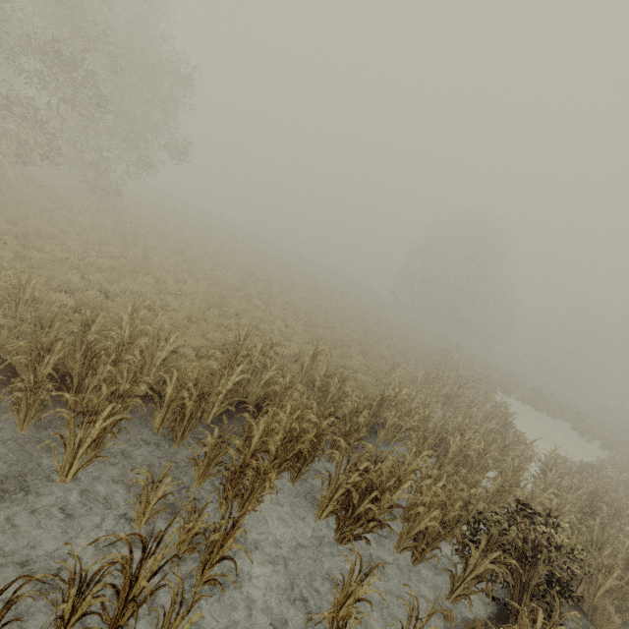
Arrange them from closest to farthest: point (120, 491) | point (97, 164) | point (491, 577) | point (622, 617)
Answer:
1. point (120, 491)
2. point (491, 577)
3. point (622, 617)
4. point (97, 164)

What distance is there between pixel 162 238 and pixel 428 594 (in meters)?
20.8

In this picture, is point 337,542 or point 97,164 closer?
point 337,542

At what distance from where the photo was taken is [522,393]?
30062 mm

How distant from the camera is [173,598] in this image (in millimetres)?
3332

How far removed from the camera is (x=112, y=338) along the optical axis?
7715mm

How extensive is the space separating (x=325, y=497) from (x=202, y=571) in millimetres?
2621

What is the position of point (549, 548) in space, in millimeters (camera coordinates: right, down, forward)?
(4496, 4478, 6008)

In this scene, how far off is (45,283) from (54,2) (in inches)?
550

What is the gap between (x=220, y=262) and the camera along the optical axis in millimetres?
22000

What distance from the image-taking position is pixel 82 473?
506 cm

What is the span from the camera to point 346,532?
19.4ft

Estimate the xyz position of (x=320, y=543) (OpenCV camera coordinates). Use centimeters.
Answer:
(12, 433, 595)

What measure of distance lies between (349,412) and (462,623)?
4.52m

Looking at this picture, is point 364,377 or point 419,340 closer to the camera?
point 364,377

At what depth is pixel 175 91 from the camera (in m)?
20.7

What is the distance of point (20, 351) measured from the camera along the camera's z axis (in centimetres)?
607

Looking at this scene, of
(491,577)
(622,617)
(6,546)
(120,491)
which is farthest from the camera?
(622,617)

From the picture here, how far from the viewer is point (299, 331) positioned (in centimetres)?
1566

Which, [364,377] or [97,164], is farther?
[97,164]

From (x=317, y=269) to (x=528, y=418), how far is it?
33046 millimetres

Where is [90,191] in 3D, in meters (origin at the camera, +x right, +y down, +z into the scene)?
(-14.59, -8.05, 20.52)
